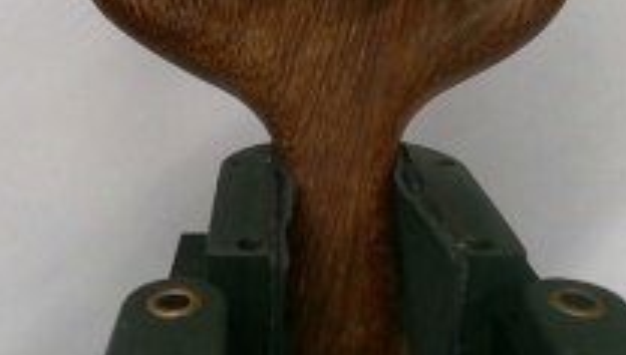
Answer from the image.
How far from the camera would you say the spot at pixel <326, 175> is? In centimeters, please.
approx. 8.5 centimeters
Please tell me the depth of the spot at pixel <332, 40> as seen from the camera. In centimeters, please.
approx. 8.4 centimeters
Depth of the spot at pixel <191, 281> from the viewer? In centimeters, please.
approx. 6.9 centimeters
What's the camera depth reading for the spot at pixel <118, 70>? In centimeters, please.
approx. 23.2 centimeters
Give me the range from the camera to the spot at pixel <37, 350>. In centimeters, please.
approx. 17.4 centimeters
